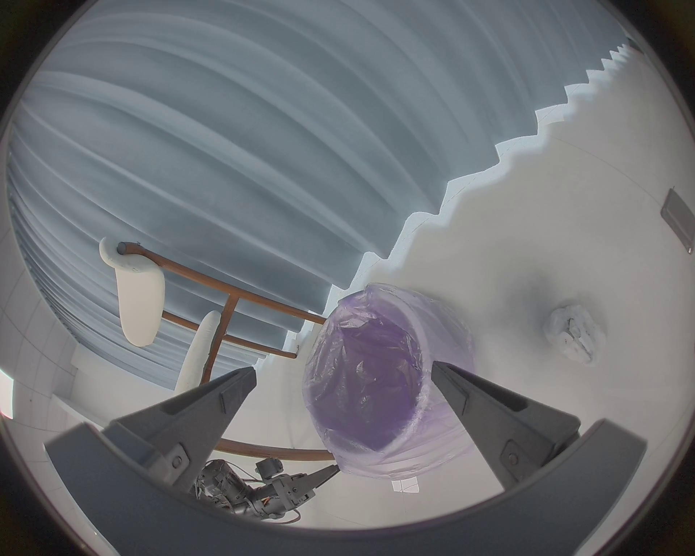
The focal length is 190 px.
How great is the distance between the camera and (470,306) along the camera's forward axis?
35.9 centimetres

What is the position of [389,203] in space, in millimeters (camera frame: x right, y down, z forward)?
(135, -231, 552)

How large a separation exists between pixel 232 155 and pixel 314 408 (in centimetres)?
52.6

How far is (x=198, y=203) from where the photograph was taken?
0.395 meters

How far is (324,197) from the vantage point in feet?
1.458

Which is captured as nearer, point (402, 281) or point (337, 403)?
point (337, 403)

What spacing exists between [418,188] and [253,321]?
84.4 cm

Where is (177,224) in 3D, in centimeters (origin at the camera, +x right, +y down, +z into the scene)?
(-53.8, -17.0, 45.5)

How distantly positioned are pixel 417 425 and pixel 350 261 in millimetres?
568

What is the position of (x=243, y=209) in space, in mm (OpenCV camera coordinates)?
(-286, -190, 462)

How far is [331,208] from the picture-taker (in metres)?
0.458

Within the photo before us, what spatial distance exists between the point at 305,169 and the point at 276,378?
0.979 m

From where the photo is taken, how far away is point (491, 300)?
12.84 inches

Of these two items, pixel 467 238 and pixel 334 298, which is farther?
pixel 334 298

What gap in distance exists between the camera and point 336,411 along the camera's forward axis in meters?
0.236

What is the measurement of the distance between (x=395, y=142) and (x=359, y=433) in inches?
21.79

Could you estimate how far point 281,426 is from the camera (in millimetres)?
686

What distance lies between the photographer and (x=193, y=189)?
0.380 metres

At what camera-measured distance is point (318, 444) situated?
0.496 meters

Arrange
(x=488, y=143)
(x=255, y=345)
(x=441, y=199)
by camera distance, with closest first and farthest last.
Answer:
(x=488, y=143) < (x=441, y=199) < (x=255, y=345)

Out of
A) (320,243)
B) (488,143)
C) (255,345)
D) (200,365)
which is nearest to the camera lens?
(200,365)

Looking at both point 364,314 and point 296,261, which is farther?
point 296,261

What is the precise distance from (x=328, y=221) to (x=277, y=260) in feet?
0.781
